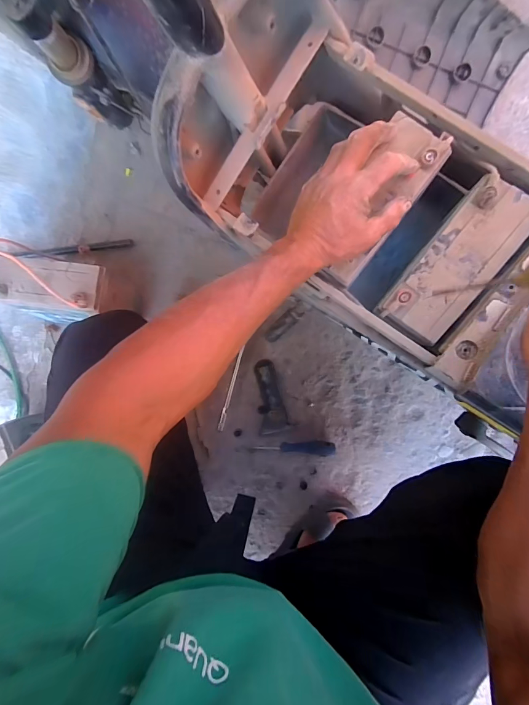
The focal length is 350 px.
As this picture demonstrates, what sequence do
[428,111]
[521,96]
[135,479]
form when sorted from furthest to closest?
[521,96] > [428,111] > [135,479]

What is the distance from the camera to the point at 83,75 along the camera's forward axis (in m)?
0.394

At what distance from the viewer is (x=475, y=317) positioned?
371mm

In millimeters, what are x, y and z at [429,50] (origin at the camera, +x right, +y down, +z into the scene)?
(271, -498, 584)

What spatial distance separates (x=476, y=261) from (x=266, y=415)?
43.7 cm

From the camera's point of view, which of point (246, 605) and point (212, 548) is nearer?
point (246, 605)

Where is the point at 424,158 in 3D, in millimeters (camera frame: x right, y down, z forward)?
(169, -205, 375)

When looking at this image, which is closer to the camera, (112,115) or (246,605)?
(246,605)

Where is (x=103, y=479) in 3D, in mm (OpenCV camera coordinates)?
(-100, 79, 220)

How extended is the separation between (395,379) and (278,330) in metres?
0.242

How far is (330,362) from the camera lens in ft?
2.254

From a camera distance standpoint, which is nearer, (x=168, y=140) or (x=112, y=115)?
(x=168, y=140)

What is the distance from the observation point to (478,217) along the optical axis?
374 mm

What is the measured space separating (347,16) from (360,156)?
41.9 centimetres

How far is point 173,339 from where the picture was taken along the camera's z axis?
0.288 m

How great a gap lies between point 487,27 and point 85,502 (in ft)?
2.777

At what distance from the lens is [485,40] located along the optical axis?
58.0 centimetres

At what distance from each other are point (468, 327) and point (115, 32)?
19.38 inches

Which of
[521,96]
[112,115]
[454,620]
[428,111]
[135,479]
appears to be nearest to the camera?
[135,479]

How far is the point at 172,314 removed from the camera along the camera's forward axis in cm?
30.0

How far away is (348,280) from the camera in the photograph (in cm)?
41.8

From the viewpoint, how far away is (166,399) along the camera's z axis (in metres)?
0.288

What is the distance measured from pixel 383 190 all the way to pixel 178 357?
0.285 m
